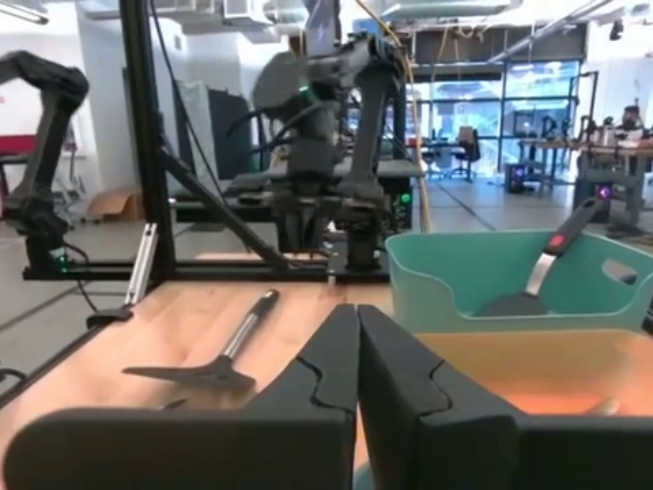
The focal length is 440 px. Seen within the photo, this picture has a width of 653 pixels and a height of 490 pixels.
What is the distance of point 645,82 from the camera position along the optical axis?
4.72 meters

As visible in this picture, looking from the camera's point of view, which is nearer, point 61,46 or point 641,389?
point 641,389

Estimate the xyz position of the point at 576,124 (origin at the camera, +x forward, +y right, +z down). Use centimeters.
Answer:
(514.9, 289.8, -139.8)

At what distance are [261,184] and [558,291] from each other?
98.5 centimetres

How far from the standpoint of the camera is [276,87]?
511mm

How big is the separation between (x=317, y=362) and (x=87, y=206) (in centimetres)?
568.4

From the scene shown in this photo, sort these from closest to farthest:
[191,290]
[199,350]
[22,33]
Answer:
[199,350] < [191,290] < [22,33]

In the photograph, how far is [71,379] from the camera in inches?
19.34

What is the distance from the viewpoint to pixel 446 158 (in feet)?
17.76

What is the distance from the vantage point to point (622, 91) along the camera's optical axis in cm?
493.1

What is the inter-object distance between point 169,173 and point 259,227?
55.2 centimetres

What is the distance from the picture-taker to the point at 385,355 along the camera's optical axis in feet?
0.26

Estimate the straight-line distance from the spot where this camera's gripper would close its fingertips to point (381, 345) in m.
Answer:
0.03

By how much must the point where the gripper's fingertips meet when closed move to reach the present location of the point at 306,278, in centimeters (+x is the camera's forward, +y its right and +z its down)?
(69.1, -4.5, 4.1)

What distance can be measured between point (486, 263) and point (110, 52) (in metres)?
5.77

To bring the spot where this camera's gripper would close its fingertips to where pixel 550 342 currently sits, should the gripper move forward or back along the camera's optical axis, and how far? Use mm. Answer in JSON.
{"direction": "forward", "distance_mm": 312}

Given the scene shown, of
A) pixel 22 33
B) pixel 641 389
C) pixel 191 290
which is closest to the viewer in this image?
pixel 641 389

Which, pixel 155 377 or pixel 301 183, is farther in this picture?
pixel 301 183

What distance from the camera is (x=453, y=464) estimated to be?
4.9 centimetres

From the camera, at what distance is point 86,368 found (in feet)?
1.69

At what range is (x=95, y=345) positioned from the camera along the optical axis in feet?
1.88

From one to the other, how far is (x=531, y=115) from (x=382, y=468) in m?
5.97

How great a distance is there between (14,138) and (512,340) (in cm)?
565.6

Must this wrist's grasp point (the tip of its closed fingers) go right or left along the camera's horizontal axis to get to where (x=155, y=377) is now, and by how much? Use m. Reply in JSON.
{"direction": "left", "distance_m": 0.187}

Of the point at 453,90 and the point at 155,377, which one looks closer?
the point at 155,377

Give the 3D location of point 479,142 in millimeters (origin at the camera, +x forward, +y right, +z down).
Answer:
(5398, 1859, -1249)

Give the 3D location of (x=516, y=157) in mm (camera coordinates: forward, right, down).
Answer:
(5386, 2302, -1065)
